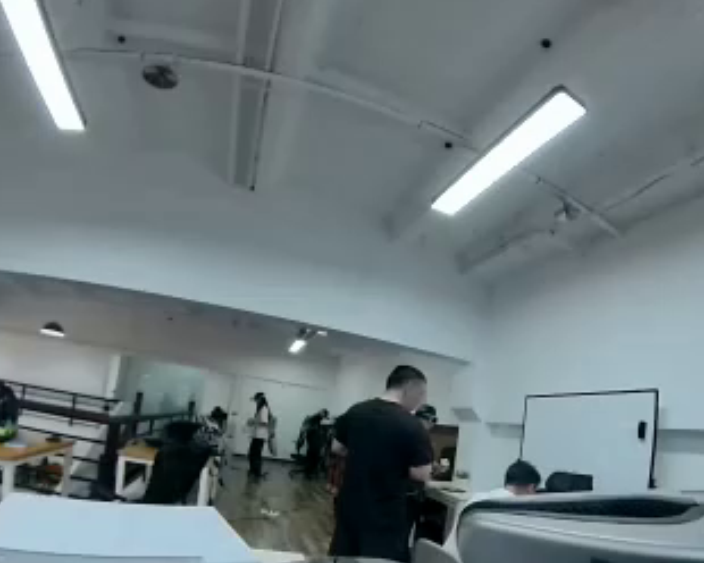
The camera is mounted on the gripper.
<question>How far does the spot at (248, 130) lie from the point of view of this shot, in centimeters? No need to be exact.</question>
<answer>About 278 centimeters.</answer>
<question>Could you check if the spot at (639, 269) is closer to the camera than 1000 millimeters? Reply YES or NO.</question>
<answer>NO.</answer>
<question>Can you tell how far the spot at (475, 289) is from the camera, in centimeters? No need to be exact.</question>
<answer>About 412 centimeters.</answer>
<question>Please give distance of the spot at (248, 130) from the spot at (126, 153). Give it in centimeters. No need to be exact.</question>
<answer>About 136 centimeters.</answer>
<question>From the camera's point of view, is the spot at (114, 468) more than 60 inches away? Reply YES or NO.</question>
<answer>YES.</answer>
